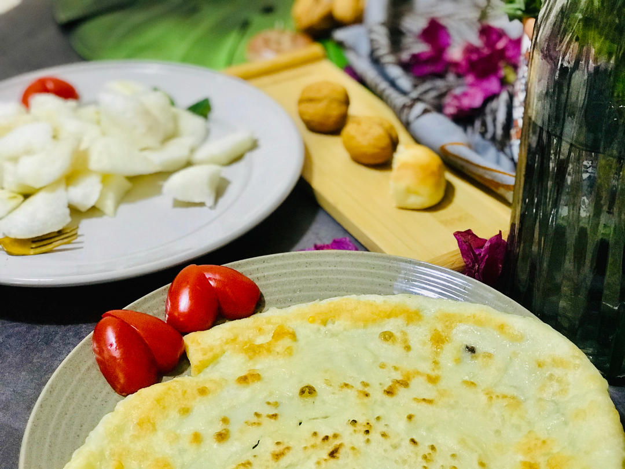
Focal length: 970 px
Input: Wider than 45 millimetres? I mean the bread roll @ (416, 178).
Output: Nope
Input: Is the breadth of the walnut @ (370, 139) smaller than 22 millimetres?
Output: Nope
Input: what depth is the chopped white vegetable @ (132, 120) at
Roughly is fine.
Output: The camera is 530 millimetres from the chopped white vegetable @ (132, 120).
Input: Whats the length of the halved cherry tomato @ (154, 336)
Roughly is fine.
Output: It comes to about 35 millimetres.
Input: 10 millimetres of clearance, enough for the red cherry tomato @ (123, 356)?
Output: Nope
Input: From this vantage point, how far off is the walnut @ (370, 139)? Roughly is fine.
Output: 541 millimetres, roughly.
